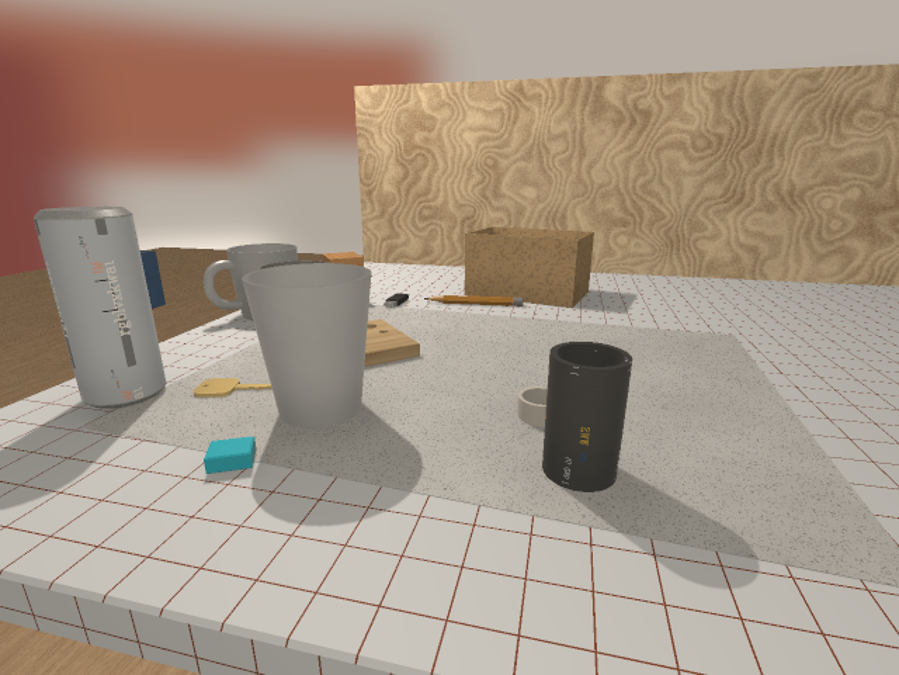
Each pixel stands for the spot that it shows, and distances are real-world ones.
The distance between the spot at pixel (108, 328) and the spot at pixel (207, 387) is 7.6 cm.
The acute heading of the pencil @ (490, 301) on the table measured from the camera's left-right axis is 7 degrees.
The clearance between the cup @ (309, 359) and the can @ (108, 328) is 8.5 cm.
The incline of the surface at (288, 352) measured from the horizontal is 83 degrees.
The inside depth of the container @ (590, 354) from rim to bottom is 6.2 cm.
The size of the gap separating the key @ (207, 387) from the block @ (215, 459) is 8.5 cm.
